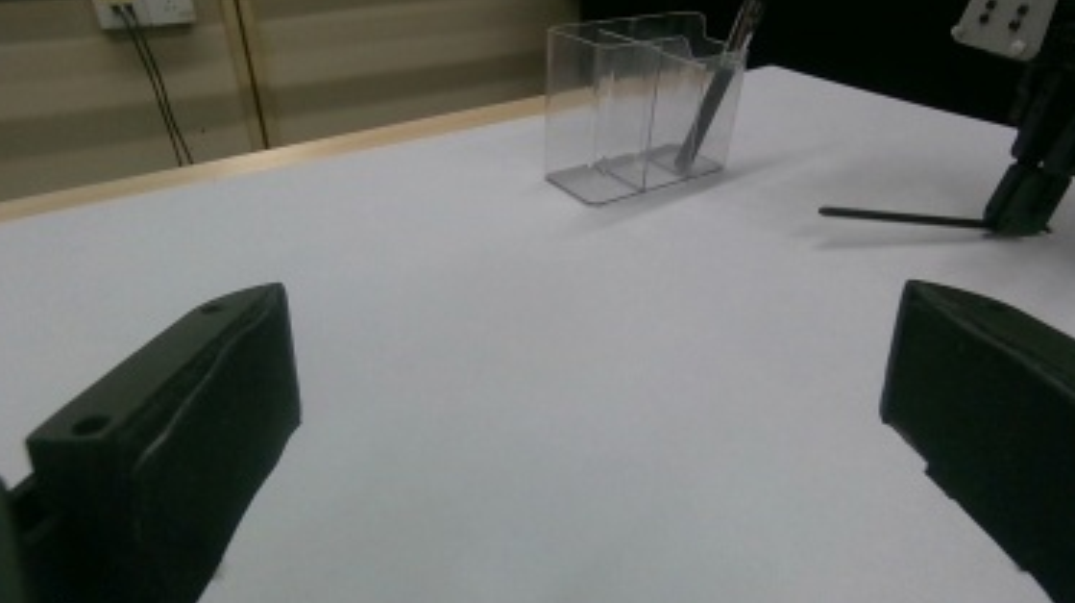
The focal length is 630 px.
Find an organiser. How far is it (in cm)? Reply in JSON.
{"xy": [644, 79], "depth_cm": 37.0}
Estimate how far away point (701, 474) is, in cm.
22.0
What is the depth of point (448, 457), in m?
0.225
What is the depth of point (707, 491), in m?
0.214
